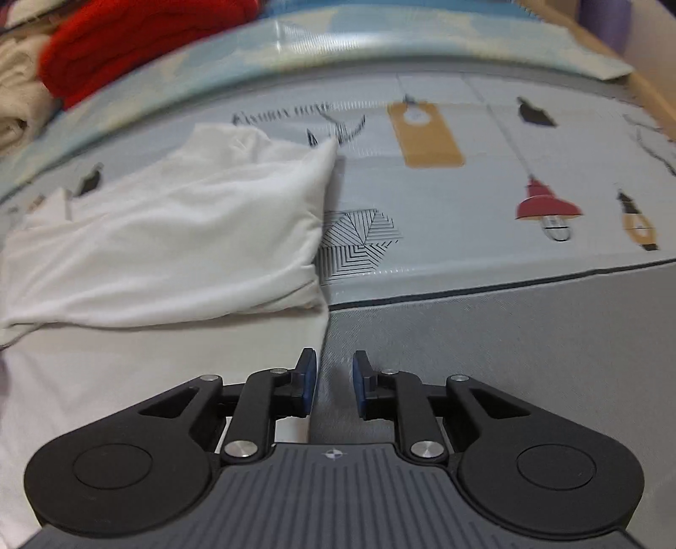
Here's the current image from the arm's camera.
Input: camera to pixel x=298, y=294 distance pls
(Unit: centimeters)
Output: 20.2
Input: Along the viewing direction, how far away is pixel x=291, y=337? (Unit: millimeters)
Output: 208
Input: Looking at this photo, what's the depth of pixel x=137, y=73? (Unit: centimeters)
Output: 48.1
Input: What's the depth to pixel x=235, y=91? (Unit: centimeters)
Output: 37.2
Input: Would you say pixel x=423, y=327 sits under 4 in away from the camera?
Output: no
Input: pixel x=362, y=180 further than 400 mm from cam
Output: no
